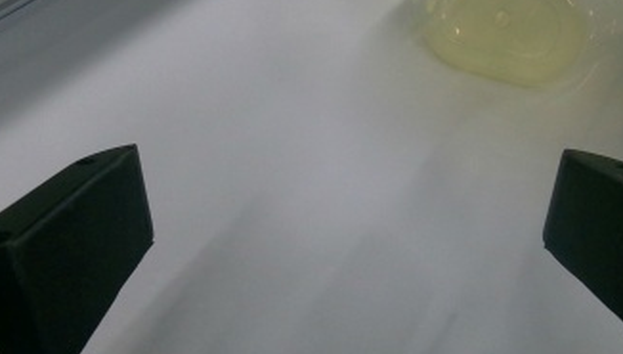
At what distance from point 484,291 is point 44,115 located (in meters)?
0.153

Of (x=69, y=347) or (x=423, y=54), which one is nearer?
(x=69, y=347)

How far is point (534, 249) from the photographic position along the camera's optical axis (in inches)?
4.92

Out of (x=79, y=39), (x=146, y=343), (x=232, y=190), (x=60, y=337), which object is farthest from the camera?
(x=79, y=39)

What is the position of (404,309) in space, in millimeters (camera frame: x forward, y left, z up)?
(116, -26, -37)

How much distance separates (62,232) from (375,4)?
5.82 inches

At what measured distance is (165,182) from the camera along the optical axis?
132 millimetres

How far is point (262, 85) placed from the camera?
0.150m

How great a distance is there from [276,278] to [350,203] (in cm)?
3.2

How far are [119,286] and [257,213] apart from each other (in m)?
0.053

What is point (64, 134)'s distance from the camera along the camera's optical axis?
5.46 inches

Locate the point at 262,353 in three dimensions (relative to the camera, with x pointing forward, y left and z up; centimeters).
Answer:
(11.0, 1.3, -4.6)

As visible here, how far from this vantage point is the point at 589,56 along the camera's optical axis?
0.162m

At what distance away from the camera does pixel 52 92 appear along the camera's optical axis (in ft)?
0.480

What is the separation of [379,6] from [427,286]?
0.114 m

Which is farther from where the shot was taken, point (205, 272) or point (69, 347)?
point (205, 272)

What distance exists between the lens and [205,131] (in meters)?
0.141

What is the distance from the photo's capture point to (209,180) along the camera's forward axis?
132 mm

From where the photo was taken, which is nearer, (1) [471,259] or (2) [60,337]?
(2) [60,337]

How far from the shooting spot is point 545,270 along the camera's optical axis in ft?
0.400

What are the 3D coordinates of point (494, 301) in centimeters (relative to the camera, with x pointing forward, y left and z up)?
(11.7, -5.2, -3.5)

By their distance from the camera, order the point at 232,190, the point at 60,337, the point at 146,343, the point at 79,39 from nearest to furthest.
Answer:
the point at 60,337, the point at 146,343, the point at 232,190, the point at 79,39

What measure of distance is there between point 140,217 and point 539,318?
0.357 feet
